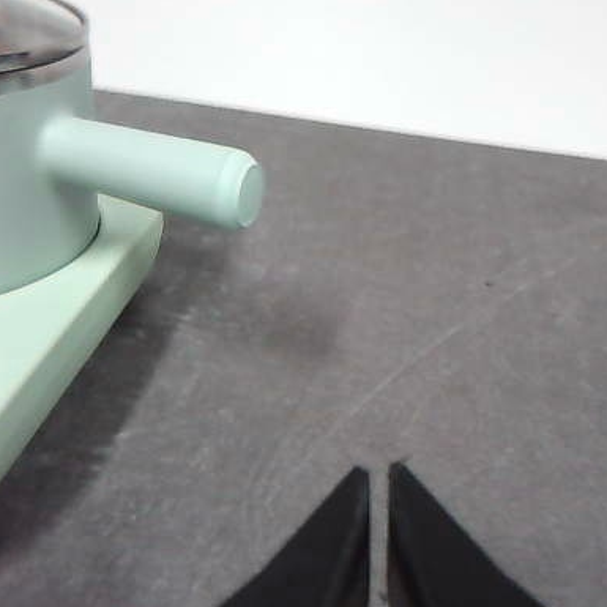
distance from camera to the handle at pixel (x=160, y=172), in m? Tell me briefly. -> The handle at pixel (x=160, y=172) sits 0.268 meters from the camera.
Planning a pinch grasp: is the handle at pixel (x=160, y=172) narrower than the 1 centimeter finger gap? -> No.
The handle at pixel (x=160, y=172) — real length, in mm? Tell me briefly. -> A ruler laid along the handle at pixel (x=160, y=172) would read about 87 millimeters.
